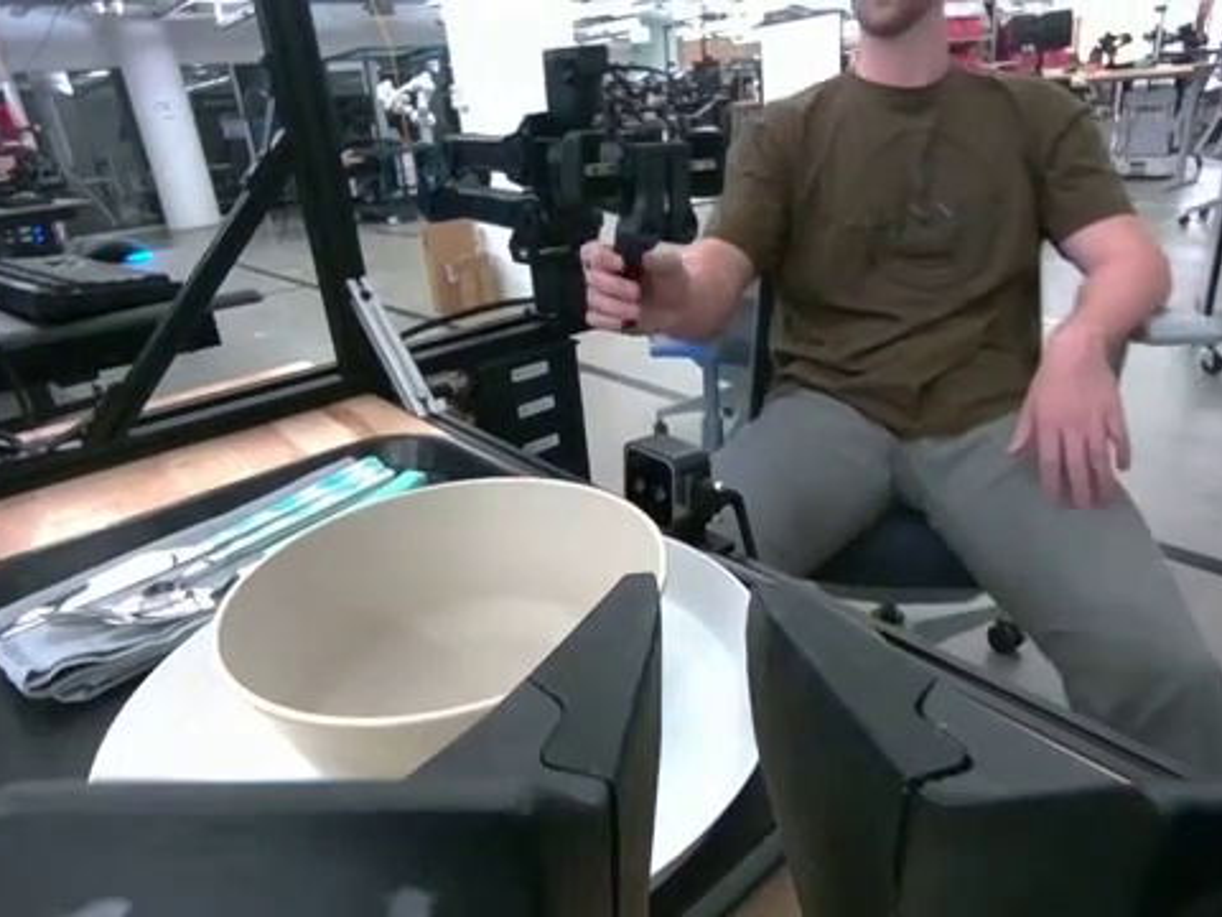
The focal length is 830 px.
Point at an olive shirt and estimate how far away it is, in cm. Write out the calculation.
Position in the image: (902, 192)
Opposite edges: (857, 77), (1006, 413)
Span in pixels = sqrt((1006 - 857)^2 + (413 - 77)^2) = 368 px
Physical span ≈ 37.3 cm
Depth = focal length * physical span / span in pixels = 830 * 37.3 / 368 = 84.1 cm
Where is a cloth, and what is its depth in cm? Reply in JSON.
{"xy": [70, 661], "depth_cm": 38.4}
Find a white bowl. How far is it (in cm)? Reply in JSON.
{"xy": [393, 622], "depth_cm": 38.4}
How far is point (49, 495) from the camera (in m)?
0.593
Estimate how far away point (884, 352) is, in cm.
85.7
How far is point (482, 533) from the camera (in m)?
0.401
